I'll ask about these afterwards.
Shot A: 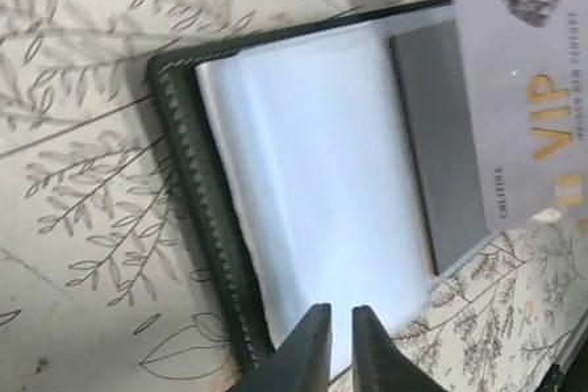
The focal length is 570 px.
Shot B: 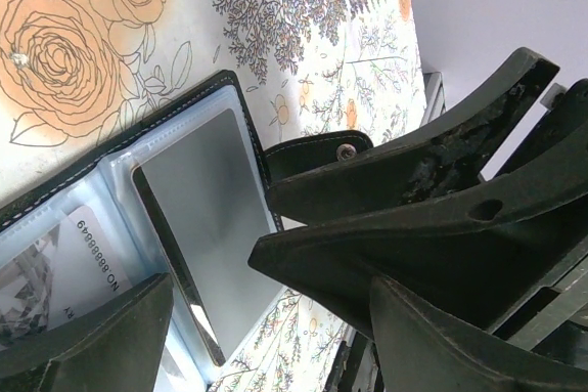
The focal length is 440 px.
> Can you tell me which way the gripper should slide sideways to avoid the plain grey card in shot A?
Left
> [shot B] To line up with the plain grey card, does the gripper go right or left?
Left
